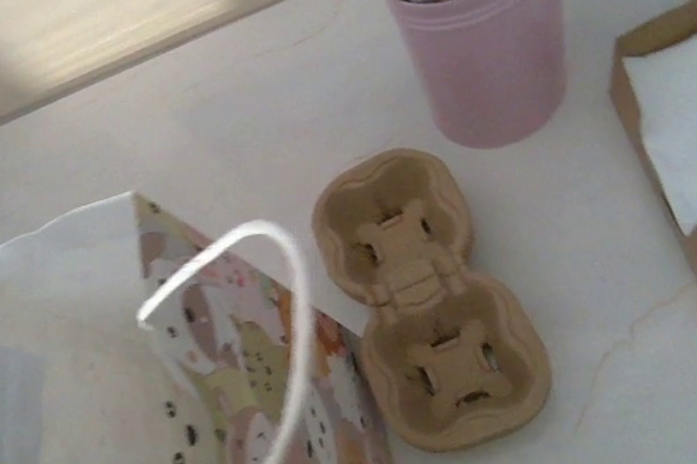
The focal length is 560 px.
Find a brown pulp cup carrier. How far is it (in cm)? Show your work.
Pixel: (453, 353)
Edge pixels: (356, 166), (492, 438)
Size in the image = sqrt((492 - 356)^2 + (438 - 166)^2) = 304 px
Actual size ≈ 21.4 cm
Distance = focal length * actual size / size in the image = 560 * 21.4 / 304 = 39.4 cm
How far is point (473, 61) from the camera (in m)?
0.359
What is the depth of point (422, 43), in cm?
35.9
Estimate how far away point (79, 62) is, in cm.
73.5
